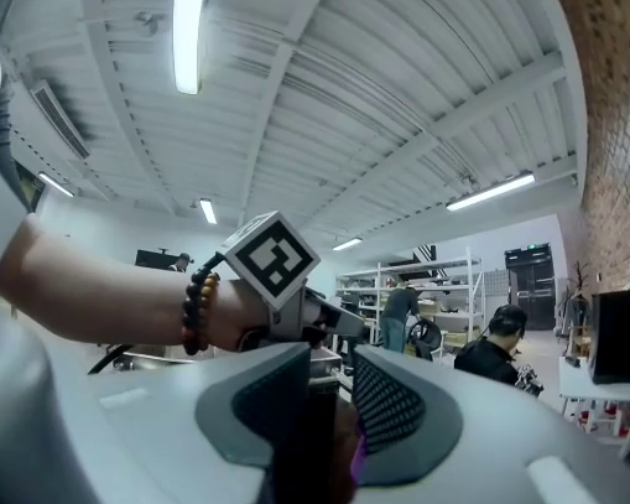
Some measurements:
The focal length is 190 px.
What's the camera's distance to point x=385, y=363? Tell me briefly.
Estimated at 7.8 centimetres.
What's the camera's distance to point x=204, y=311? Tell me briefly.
Estimated at 14.4 centimetres.
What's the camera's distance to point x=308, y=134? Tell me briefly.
Estimated at 225.3 centimetres.
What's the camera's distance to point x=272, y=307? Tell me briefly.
Estimated at 15.6 centimetres.
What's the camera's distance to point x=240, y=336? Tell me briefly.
Estimated at 15.8 centimetres.
